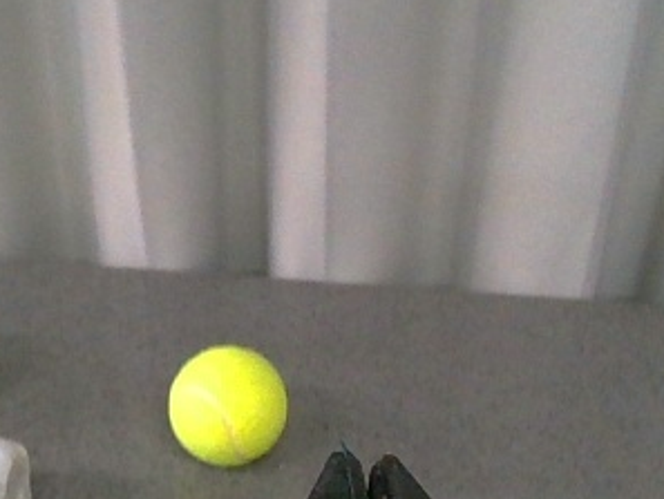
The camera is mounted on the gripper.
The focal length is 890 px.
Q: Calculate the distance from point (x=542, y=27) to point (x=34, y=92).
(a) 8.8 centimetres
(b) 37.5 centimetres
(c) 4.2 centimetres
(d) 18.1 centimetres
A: (b) 37.5 centimetres
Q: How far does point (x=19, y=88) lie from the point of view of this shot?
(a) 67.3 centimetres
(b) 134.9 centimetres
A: (a) 67.3 centimetres
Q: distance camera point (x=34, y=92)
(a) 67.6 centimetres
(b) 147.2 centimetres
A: (a) 67.6 centimetres
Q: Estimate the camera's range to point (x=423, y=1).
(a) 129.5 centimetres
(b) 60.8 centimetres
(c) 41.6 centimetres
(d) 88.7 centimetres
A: (b) 60.8 centimetres
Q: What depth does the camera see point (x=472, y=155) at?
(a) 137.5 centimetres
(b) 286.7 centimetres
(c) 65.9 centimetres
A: (c) 65.9 centimetres
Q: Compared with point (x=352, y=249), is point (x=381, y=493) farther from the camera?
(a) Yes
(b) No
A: (b) No
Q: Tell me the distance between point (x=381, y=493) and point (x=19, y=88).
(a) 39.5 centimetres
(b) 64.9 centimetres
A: (b) 64.9 centimetres
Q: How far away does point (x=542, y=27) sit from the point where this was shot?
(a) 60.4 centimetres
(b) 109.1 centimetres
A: (a) 60.4 centimetres
